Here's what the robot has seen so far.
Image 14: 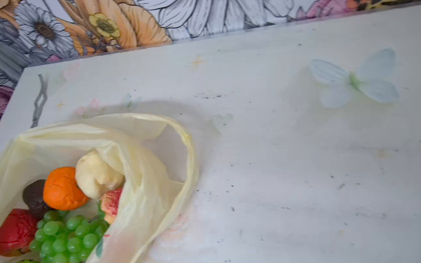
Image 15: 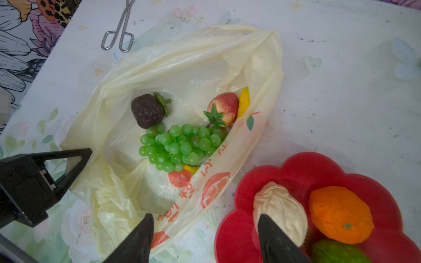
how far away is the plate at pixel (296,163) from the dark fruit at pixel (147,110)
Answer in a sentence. From the dark fruit at pixel (147,110) to the plate at pixel (296,163) it is 25.2 centimetres.
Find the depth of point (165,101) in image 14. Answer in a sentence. From where the picture was taken, point (165,101) in image 14 is about 41.2 centimetres away.
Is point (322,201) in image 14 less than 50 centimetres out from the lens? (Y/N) Y
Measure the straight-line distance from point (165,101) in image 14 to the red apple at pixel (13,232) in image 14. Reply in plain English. Straight-line distance, point (165,101) in image 14 to the red apple at pixel (13,232) in image 14: 32.1 centimetres.
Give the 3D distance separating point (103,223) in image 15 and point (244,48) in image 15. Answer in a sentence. Point (103,223) in image 15 and point (244,48) in image 15 are 29.3 centimetres apart.
